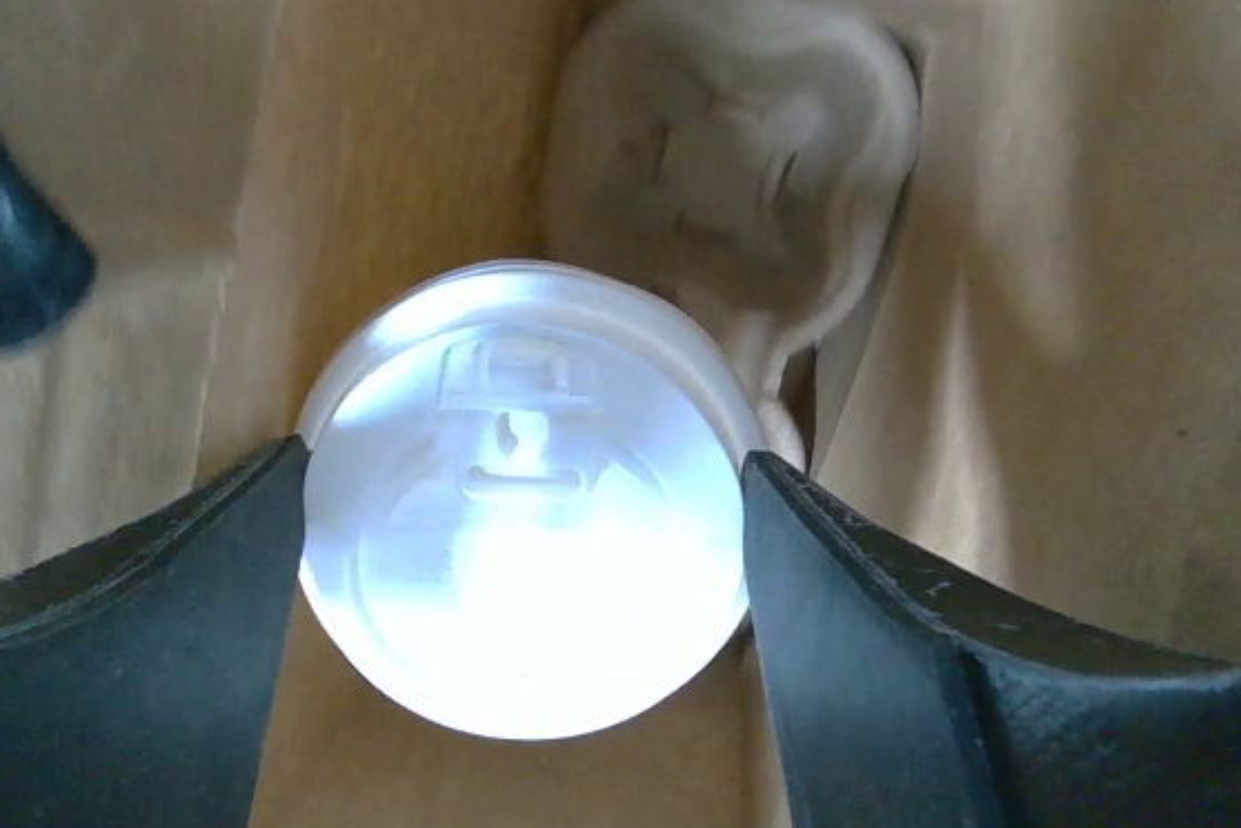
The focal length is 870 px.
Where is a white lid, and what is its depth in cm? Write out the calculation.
Pixel: (532, 435)
Edge pixels: (530, 263), (530, 737)
Size in the image = 737 - 263 = 474 px
True size ≈ 8.4 cm
Distance from the camera = focal length · true size / size in the image = 870 · 8.4 / 474 = 15.4 cm
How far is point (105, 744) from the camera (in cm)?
7.8
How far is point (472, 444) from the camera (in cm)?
14.3
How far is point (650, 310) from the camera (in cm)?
14.1
